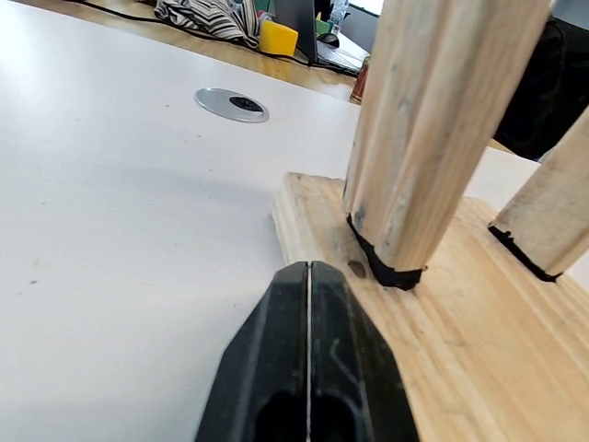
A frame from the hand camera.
In this picture, how far from the camera is point column 564, row 301 in cm? Answer in JSON.
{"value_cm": 14.0}
Say how much deeper the yellow block at column 280, row 38 sits than the seated leg at column 433, row 119. (in cm) Answer in JSON.
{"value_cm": 40.7}
What distance separates point column 564, row 301 from the yellow block at column 280, row 38 in cm? Answer in JSON.
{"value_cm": 55.0}
How far off is point column 225, row 38 from the seated leg at column 433, row 119 in cm? Answer in JSON.
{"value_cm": 51.1}
For this image, determine the depth of point column 573, row 352. (in cm) Answer in JSON.
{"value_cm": 11.7}
Roughly how far is point column 573, row 352 from point column 335, row 312 in the actual scene in cm? Answer in JSON.
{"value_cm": 12.0}
please estimate depth for point column 335, row 312
(in cm) Answer in JSON.
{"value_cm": 7.0}
Which is nearer to us in this shot, point column 375, row 326 or point column 283, row 52? Answer in JSON.
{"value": "point column 375, row 326"}
